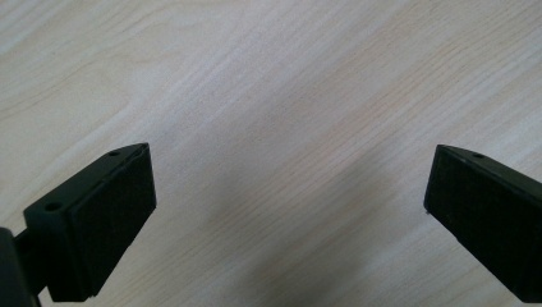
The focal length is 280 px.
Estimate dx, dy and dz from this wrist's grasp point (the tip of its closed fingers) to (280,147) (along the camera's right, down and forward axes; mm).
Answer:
(-6, -5, 12)

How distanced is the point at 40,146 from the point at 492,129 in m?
0.207

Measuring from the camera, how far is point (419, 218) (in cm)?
11.8

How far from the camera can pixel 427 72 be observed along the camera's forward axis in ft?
0.400

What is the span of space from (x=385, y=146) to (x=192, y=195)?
0.088 meters

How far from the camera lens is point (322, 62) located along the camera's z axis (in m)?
0.125

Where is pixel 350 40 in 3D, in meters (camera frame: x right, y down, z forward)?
(0.036, -0.051, 0.125)

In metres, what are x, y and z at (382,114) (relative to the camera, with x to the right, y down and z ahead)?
(0.049, -0.017, 0.122)

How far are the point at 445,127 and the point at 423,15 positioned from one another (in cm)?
5.1

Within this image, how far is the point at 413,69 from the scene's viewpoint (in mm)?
122

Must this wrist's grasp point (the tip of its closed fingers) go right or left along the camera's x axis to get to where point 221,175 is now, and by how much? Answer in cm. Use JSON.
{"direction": "left", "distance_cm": 3.2}

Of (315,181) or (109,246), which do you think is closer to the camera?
(109,246)

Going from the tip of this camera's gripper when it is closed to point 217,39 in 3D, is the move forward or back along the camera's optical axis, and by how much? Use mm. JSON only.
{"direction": "forward", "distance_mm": 18}

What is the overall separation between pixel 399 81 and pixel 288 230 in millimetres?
82

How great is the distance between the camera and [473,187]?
74mm

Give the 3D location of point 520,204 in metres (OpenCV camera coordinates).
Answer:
(0.056, 0.011, 0.062)

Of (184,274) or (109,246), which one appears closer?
(109,246)

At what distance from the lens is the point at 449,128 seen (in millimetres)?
120

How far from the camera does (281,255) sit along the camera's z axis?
0.396ft

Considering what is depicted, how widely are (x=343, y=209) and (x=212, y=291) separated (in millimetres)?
68

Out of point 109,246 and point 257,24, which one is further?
point 257,24

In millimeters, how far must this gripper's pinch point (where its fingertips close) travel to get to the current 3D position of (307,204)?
23

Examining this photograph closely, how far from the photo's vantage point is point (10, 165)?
132 millimetres

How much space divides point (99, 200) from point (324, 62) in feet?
0.338

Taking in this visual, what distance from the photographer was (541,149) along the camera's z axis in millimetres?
116
